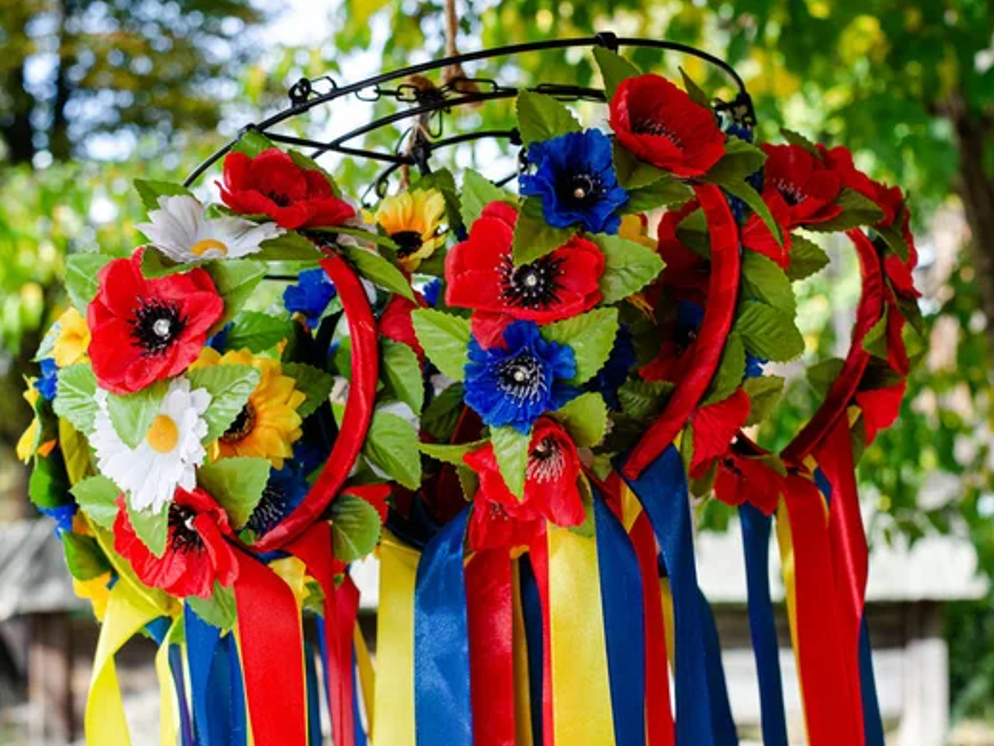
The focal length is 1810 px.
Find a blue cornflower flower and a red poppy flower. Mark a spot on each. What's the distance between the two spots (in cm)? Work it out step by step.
Blue cornflower flower: at (518, 377), depth ≈ 90.0 cm
Red poppy flower: at (526, 282), depth ≈ 89.6 cm
Offset in the image plane ≈ 4.7 cm
Depth offset = 90.0 − 89.6 = 0.4 cm
Total distance = √(offset in the image plane² + depth offset²) = √(4.7² + 0.4²) = 4.7 cm
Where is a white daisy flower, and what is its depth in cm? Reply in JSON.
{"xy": [201, 232], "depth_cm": 94.6}
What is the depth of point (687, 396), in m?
0.967
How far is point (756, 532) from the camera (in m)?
1.175
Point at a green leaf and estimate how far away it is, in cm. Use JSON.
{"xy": [585, 339], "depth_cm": 89.6}
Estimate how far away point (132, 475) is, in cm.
91.8
